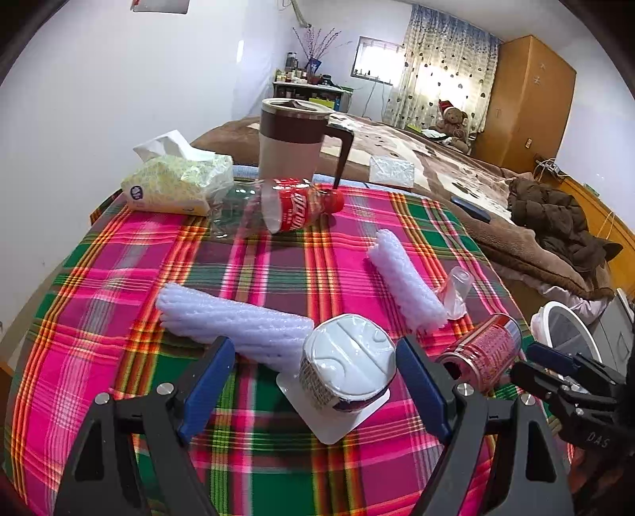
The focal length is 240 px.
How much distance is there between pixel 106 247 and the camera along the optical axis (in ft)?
0.666

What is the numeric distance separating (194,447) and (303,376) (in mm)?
86

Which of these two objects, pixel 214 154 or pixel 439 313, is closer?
pixel 439 313

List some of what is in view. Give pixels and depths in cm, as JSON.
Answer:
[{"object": "tissue pack", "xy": [174, 181], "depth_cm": 23.3}, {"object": "cola bottle", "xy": [294, 209], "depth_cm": 23.6}, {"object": "brown-lidded mug", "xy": [294, 139], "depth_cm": 24.6}, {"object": "white yogurt cup", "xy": [349, 363], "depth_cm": 10.3}]

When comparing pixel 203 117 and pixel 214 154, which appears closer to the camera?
pixel 214 154

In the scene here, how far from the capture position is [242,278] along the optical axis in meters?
0.210

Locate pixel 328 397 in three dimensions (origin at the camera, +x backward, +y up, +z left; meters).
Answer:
(-0.101, -0.055, -0.007)

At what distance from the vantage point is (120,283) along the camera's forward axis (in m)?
0.177

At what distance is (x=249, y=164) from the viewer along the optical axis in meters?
0.535

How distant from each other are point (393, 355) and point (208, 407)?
0.085 m

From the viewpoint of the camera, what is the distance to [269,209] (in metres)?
0.228

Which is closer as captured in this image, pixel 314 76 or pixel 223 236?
pixel 223 236

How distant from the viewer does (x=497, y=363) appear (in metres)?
0.128

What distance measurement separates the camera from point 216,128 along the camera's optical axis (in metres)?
0.676

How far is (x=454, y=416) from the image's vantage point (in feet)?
0.202

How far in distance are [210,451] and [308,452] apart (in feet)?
0.196

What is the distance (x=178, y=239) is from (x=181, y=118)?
53.38 inches

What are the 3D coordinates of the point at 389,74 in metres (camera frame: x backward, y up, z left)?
(-1.792, 2.048, -0.777)
